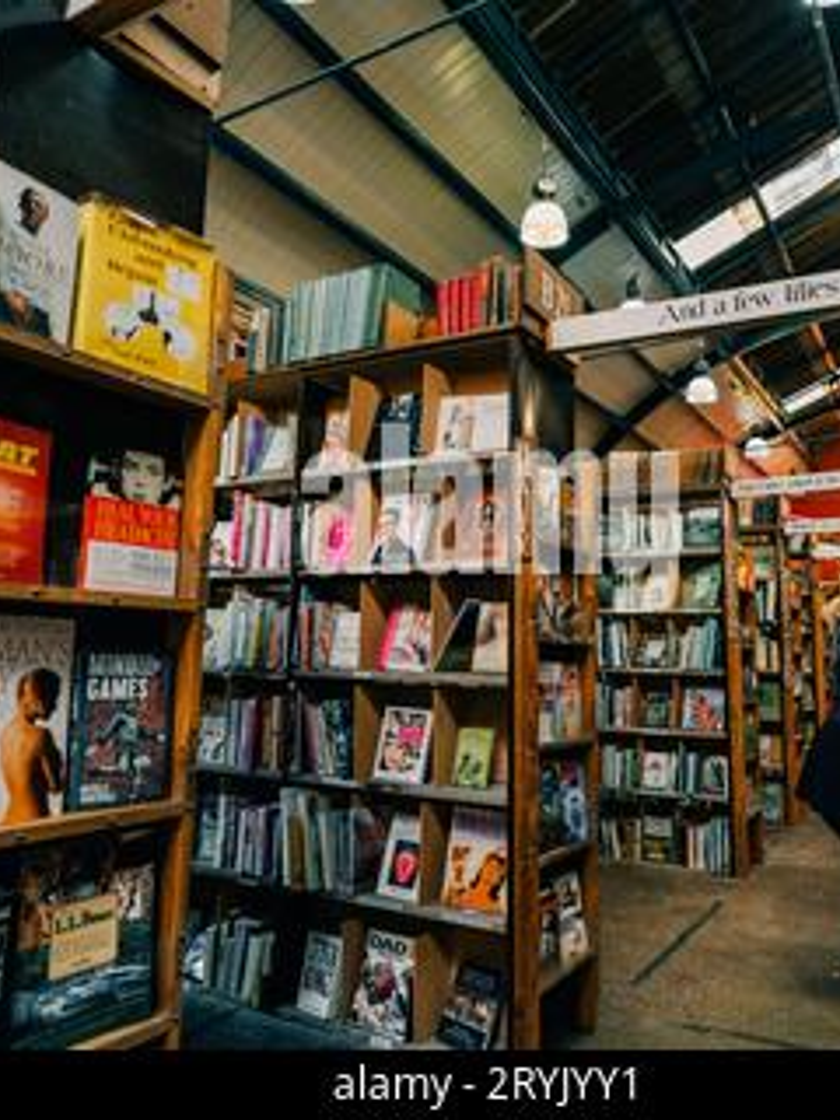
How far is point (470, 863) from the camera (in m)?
2.746
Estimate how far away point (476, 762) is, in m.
2.844
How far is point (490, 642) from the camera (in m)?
2.859
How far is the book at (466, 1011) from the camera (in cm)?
270.0
